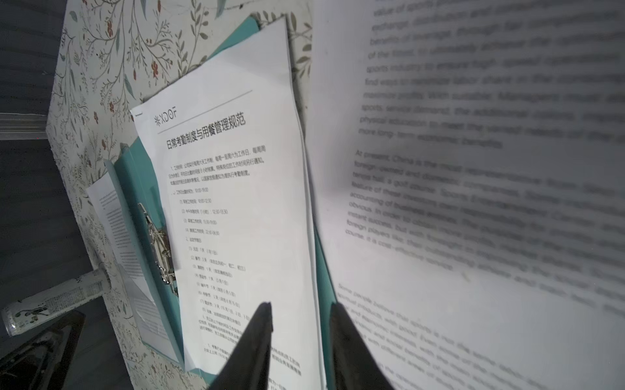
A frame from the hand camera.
Splitting the photo down the middle, which half would be safe to throw away if the silver metal clip near x=159, y=241 is needed, right or left?
right
If I flick the silver metal clip near x=159, y=241 sideways toward whichever left-or-right border of the image is closest, does it go left or right?
left
